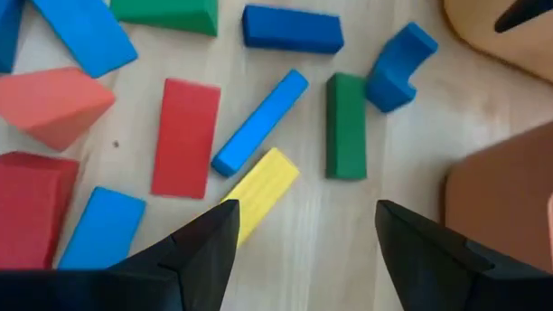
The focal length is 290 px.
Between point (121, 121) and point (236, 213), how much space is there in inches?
4.21

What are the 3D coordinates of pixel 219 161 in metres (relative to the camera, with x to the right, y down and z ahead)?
(-0.031, 0.003, 0.157)

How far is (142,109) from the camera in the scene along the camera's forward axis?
0.561ft

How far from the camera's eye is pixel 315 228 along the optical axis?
18.9cm

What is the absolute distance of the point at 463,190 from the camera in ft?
0.669

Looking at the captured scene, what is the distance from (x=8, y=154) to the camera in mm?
140

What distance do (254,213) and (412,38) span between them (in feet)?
0.572

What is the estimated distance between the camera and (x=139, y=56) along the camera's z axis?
0.581 ft

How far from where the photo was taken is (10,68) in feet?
0.498

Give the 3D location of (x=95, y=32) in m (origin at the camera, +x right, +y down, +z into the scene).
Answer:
(-0.099, -0.067, 0.160)

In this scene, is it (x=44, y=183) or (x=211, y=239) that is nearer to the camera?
(x=211, y=239)

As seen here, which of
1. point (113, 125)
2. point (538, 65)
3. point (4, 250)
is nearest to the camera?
point (4, 250)

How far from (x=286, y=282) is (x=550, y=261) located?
0.446ft

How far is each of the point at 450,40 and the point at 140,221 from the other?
0.298 meters

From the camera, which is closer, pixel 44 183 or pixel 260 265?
pixel 44 183

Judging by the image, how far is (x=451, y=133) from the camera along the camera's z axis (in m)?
0.246

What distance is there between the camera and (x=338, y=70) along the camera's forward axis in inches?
8.72

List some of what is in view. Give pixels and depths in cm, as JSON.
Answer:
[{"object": "yellow bar", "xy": [263, 192], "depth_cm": 16.8}]
